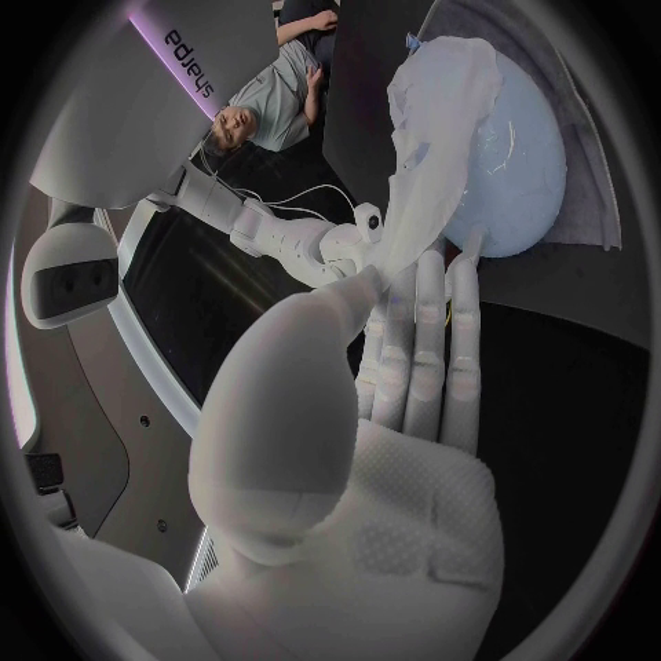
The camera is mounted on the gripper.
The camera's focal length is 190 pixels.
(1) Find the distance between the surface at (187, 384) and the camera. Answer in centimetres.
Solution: approx. 117.2 cm
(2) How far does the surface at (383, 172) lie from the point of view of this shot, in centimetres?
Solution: approx. 42.9 cm
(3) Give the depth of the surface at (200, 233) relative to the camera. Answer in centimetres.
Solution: approx. 103.0 cm
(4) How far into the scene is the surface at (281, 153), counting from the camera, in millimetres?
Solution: approx. 1039 mm
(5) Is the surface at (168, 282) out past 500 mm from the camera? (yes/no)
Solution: yes
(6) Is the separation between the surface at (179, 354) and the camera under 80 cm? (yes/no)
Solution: no
